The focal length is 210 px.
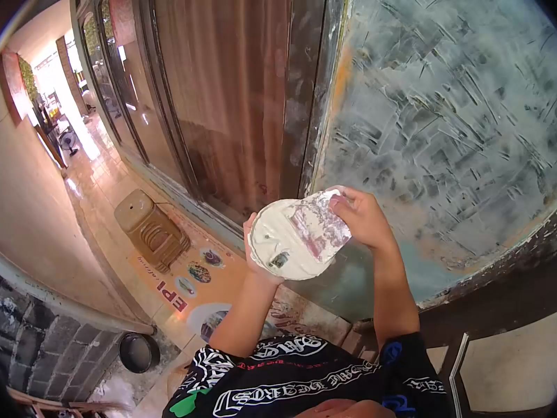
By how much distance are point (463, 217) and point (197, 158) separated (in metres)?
1.355

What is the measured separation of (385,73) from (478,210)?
35.2 centimetres

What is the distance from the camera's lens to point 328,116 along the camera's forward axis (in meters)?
0.423

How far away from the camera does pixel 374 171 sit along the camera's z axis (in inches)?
17.59

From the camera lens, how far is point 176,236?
4.884 feet

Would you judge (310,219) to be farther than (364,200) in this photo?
Yes

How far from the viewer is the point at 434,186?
368 mm

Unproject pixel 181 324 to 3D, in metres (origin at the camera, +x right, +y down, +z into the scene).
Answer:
(-0.720, 0.853, 1.302)

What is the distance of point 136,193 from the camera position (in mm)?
1242

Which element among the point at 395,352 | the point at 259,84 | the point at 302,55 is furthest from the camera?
the point at 259,84

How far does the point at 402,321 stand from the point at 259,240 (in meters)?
0.317

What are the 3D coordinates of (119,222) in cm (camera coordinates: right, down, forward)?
(-105.0, 8.3, 112.4)

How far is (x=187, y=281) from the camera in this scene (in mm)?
1492

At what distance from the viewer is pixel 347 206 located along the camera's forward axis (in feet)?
1.175

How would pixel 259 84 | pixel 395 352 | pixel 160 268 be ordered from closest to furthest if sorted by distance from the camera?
pixel 395 352, pixel 259 84, pixel 160 268

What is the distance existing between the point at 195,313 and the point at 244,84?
1.477 metres

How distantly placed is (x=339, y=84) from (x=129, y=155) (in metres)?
2.269

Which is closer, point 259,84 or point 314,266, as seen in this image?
point 314,266

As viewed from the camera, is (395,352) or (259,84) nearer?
(395,352)

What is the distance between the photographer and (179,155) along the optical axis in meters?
1.030

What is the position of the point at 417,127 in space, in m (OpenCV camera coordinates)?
(0.257, -0.152, 0.316)

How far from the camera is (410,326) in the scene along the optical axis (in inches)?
12.25

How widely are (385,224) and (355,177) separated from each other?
19.8 centimetres
